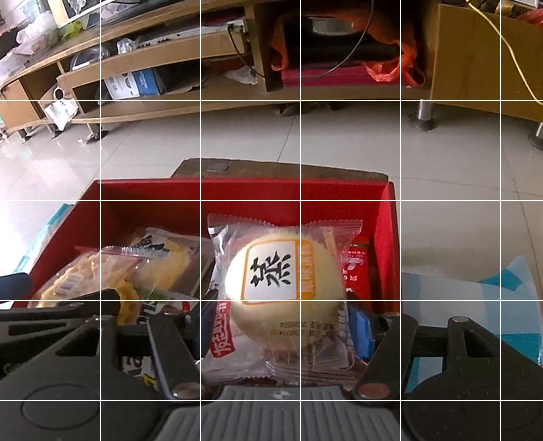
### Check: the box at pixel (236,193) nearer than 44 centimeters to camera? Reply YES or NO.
YES

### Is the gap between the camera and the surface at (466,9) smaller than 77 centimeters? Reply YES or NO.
YES

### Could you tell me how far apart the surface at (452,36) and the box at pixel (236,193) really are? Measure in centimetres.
57.2

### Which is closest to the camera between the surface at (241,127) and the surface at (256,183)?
surface at (256,183)

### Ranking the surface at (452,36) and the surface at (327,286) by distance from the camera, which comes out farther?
surface at (452,36)

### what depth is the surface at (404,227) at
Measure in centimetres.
58.0

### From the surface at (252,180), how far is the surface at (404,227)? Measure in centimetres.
43.4

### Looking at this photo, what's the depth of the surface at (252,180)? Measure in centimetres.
24.8

